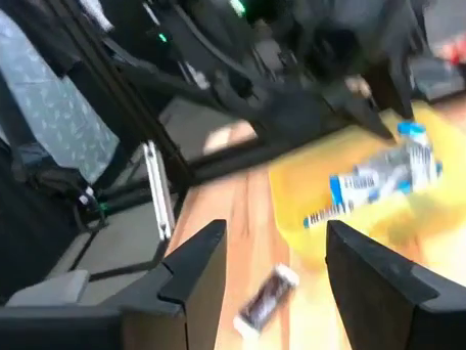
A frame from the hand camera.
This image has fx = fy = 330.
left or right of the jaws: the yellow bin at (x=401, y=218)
Right
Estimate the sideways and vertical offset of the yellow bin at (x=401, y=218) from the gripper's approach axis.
Right: 0.127 metres / down: 0.083 metres
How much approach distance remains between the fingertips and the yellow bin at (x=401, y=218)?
~0.180 metres
